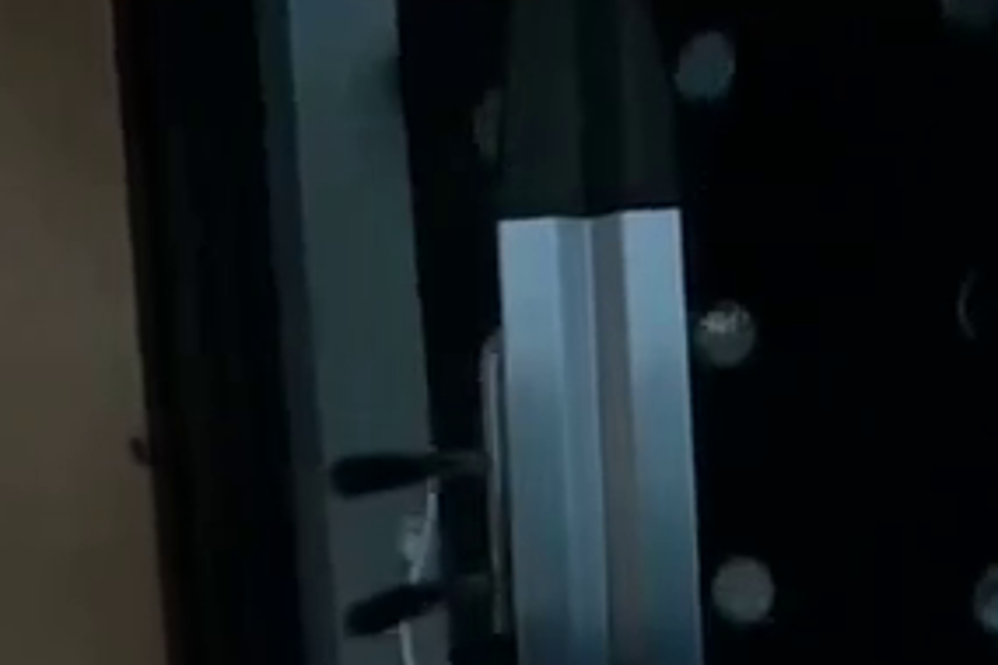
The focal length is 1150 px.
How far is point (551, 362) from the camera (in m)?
0.090
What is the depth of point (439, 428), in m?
0.163
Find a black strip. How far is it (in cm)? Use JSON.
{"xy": [208, 215], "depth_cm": 18.1}
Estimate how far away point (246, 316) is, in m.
0.182
